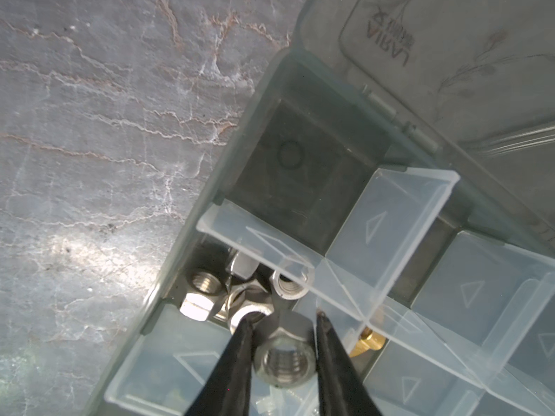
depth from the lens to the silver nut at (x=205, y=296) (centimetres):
12
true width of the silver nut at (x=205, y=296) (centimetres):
2
